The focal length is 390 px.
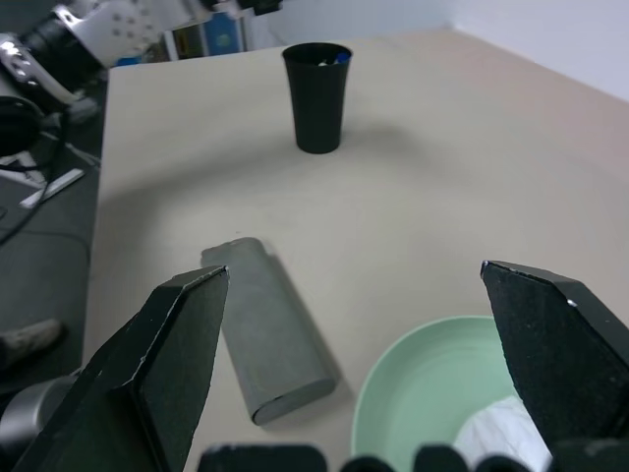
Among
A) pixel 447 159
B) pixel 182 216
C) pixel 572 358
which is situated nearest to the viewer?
pixel 572 358

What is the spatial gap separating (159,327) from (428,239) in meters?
0.337

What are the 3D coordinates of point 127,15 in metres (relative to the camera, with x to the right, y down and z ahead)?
(-0.156, -0.190, 0.326)

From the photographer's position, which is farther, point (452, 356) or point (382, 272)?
point (382, 272)

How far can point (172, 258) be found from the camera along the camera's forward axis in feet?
1.161

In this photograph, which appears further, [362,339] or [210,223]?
[210,223]

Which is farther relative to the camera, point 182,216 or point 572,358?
point 182,216

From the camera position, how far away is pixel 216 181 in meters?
0.437

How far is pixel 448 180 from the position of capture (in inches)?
17.42

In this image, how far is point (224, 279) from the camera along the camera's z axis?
104 millimetres

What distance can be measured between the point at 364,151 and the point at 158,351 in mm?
449

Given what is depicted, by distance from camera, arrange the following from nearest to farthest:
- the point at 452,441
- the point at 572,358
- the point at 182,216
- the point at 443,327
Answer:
the point at 572,358 → the point at 452,441 → the point at 443,327 → the point at 182,216

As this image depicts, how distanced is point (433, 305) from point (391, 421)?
4.14 inches

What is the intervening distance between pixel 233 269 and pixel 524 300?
260mm

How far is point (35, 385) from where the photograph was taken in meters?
0.339

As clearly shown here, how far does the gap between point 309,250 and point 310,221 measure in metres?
0.040

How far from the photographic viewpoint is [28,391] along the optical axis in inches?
13.21

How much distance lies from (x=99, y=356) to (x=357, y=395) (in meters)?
0.223

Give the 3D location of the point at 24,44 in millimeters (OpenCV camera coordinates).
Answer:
(-235, -159, 314)

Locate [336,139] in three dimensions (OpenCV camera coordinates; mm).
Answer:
(34, -122, 480)

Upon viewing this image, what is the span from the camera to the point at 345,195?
0.421m

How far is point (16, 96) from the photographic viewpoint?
1.039 feet

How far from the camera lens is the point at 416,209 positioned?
40.4cm
